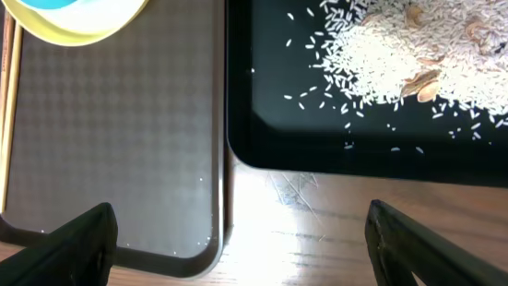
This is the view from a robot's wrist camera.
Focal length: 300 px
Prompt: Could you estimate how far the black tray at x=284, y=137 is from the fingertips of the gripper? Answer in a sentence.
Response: Distance from the claw tips to the black tray at x=284, y=137 is estimated at 6.4in.

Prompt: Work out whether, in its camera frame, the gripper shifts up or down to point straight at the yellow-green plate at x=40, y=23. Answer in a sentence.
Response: In the camera picture, the vertical way to aim at the yellow-green plate is up.

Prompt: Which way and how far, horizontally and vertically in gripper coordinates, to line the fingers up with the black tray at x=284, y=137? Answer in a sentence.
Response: To center the black tray at x=284, y=137 on the tool axis, the gripper moves 1.6in right and 1.9in down.

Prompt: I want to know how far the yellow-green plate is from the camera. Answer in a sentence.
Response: The scene depth at the yellow-green plate is 11.2in.

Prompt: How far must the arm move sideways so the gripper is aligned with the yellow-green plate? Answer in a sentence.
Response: The left/right displacement of the yellow-green plate relative to the tool tip is 7.4in left.

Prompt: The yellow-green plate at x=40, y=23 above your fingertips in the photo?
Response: Yes.

